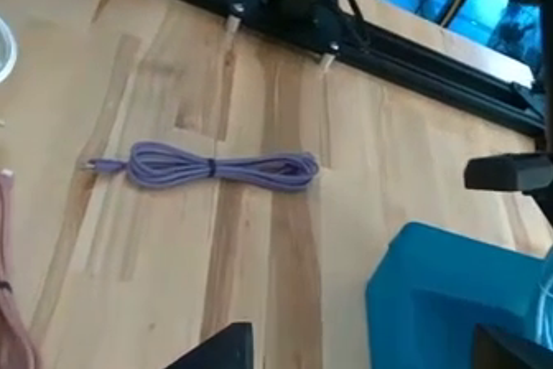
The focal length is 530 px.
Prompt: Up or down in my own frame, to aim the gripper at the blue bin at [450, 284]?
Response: down

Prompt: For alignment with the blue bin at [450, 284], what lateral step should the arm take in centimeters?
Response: right 10.0 cm

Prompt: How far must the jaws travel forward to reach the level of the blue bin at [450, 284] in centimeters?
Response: 32.2 cm

